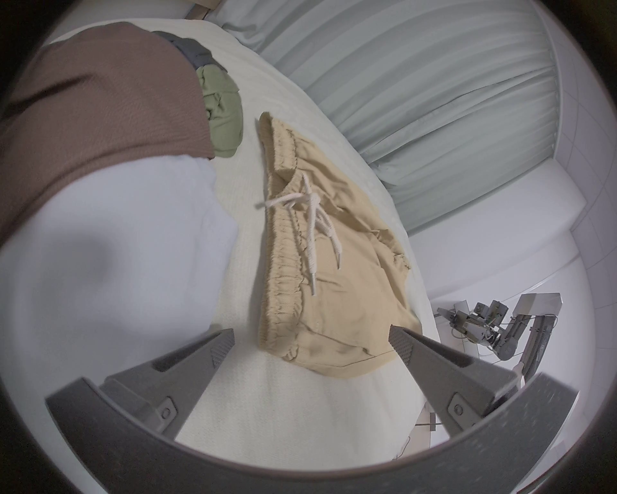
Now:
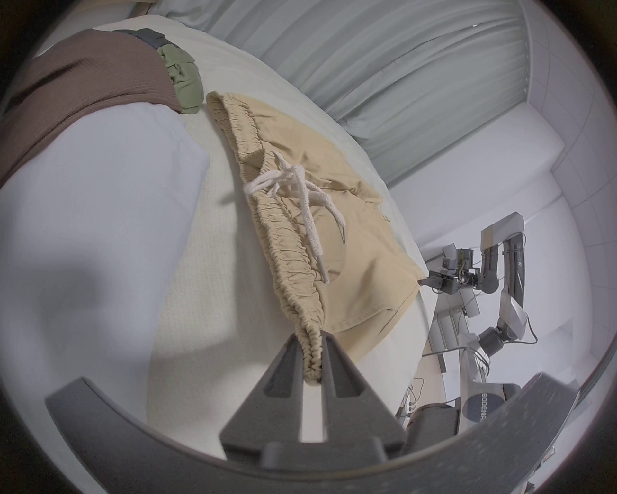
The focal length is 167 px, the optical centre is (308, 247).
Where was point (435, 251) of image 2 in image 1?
[446, 305]
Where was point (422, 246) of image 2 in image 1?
[434, 298]
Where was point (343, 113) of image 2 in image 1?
[376, 157]
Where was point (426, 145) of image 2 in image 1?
[451, 198]
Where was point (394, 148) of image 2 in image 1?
[420, 197]
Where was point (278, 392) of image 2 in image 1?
on the gripper
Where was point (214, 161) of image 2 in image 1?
[242, 229]
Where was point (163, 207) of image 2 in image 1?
[177, 321]
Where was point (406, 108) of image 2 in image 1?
[437, 159]
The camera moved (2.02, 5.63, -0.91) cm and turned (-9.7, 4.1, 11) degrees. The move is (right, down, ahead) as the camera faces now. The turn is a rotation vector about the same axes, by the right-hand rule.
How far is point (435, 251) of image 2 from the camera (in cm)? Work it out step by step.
Match in image 1: (446, 305)
Lens distortion: too large to triangulate
Depth ~ 208.0 cm
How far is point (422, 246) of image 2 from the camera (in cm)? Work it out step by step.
Match in image 1: (434, 298)
Lens distortion: too large to triangulate
Depth ~ 218.1 cm
